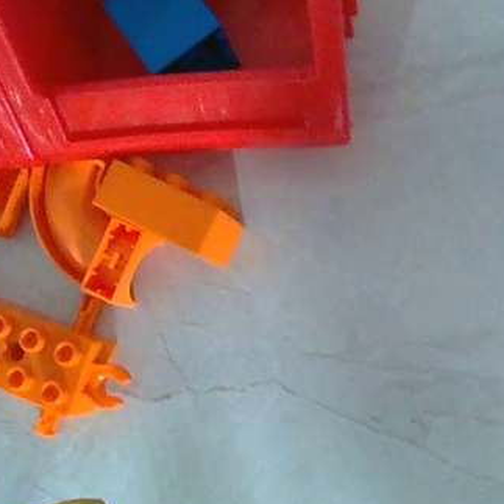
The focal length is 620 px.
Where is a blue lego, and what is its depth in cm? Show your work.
Position in the image: (167, 24)
Opposite edges: (138, 53), (207, 4)
Span in pixels = sqrt((207 - 138)**2 + (53 - 4)**2) = 85 px
Real span ~ 3.1 cm
Distance = focal length * real span / span in pixels = 620 * 3.1 / 85 = 22.6 cm
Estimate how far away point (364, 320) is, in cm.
24.1
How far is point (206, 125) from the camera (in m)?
0.220
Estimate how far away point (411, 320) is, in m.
0.238
